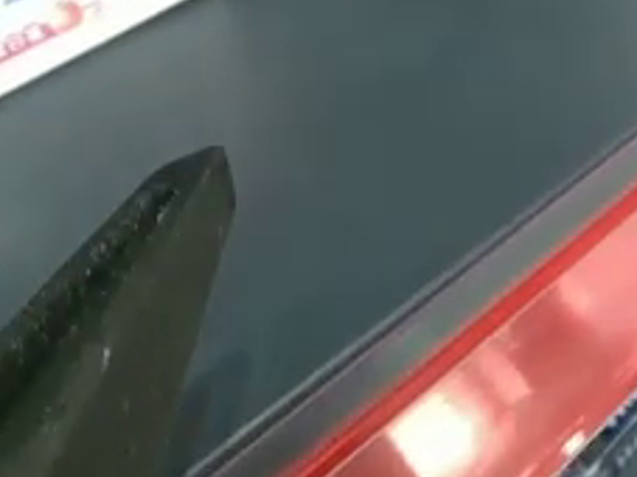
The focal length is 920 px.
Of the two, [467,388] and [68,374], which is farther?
[467,388]

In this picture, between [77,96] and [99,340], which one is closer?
[99,340]

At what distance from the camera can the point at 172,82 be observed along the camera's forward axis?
257 millimetres

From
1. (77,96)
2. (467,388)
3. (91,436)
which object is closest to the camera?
(91,436)

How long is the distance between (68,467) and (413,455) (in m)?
0.099

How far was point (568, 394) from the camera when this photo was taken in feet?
0.642

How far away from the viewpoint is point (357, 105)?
0.233 m

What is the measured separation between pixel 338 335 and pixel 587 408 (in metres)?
0.062

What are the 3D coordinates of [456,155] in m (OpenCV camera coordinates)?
(0.032, -0.019, 0.210)

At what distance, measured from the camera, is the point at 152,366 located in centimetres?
11.1

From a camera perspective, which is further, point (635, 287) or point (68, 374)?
point (635, 287)

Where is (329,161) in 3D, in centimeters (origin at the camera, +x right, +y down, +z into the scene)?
(0.3, -1.8, 21.8)

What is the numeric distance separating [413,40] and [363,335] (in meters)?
0.101

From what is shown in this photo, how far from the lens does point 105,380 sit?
9.8cm

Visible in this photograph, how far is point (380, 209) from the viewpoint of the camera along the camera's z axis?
0.204 metres

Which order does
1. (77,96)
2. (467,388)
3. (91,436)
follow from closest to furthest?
(91,436) → (467,388) → (77,96)

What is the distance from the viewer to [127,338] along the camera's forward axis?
4.11 inches

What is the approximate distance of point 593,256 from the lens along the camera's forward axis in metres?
0.195

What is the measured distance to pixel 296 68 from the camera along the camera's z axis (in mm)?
251

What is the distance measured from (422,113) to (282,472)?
9.7cm

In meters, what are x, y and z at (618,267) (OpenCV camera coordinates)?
(0.068, 0.007, 0.200)

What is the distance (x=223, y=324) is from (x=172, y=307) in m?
0.073
